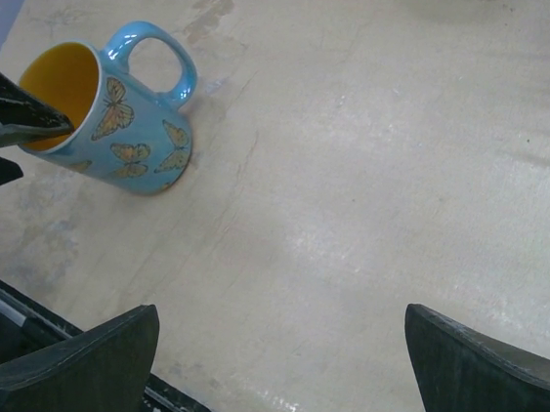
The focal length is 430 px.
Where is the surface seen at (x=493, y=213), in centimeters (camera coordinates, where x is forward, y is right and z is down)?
(27.7, 14.6, 0.5)

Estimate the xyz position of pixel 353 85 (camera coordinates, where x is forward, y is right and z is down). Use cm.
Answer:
(33.8, 6.2, -9.6)

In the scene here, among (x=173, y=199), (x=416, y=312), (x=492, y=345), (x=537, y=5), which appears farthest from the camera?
(x=173, y=199)

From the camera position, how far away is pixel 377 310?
0.291 m

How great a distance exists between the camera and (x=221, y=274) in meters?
0.342

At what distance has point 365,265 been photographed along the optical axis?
30.1 centimetres

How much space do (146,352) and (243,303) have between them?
0.652 feet

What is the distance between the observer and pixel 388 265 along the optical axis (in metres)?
0.295

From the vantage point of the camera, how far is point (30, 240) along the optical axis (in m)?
0.431

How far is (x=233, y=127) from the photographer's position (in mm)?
372

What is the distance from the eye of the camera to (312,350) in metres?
0.301

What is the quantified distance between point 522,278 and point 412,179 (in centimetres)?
9.6

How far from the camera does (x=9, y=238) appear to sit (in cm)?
44.2

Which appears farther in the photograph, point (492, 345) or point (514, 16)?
point (514, 16)

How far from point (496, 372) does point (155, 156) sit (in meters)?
0.299

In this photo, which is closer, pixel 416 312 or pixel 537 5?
pixel 416 312

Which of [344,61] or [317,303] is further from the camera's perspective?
[344,61]

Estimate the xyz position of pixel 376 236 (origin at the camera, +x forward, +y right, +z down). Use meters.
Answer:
(0.303, 0.073, 0.022)

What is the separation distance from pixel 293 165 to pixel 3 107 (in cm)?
20.0

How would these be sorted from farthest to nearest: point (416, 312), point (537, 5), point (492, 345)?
point (537, 5)
point (416, 312)
point (492, 345)

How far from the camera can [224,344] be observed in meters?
0.327

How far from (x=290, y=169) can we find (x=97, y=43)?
0.282m

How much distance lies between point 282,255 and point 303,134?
0.325 ft
